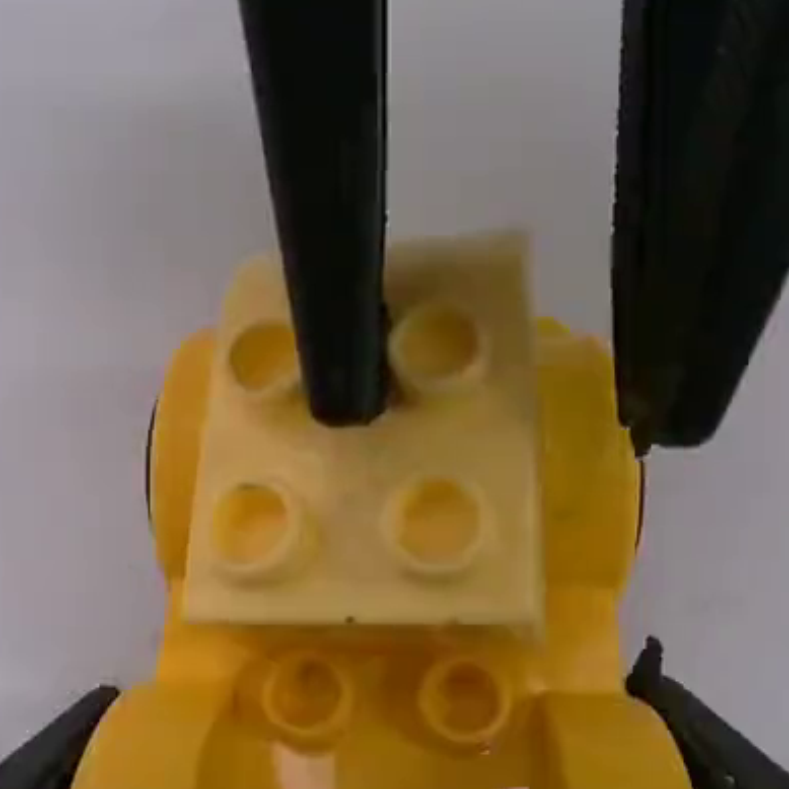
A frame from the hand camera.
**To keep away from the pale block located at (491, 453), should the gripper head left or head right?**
left

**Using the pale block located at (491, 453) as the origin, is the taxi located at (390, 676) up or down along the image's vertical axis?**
down

